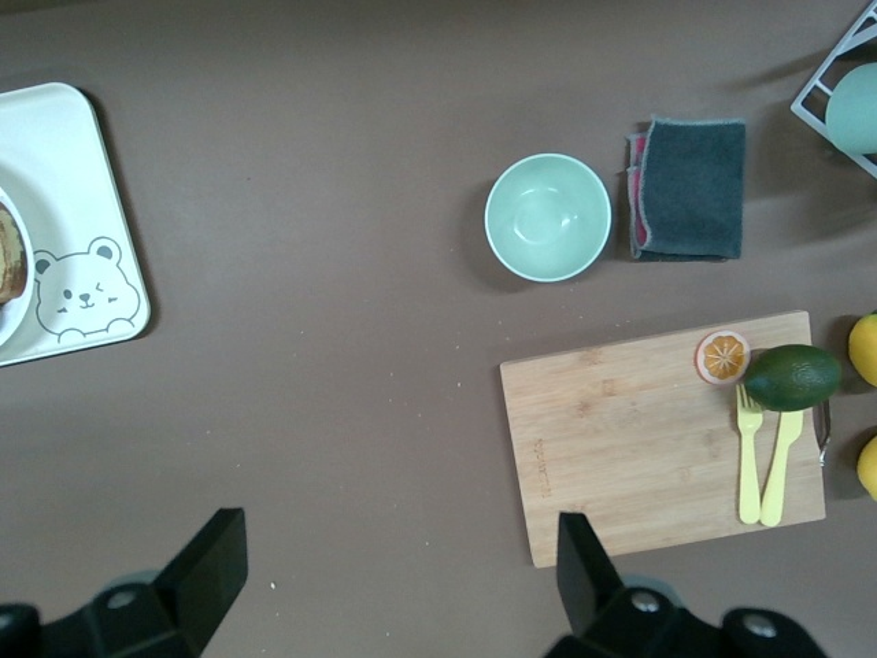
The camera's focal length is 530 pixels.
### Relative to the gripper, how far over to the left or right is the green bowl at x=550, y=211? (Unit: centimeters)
12.4 centimeters right

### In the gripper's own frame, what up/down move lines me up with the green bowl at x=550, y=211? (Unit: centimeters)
13.7 centimeters up

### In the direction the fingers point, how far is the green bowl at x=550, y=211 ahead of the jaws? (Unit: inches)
15.4 inches

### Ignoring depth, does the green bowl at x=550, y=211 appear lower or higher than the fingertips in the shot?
higher

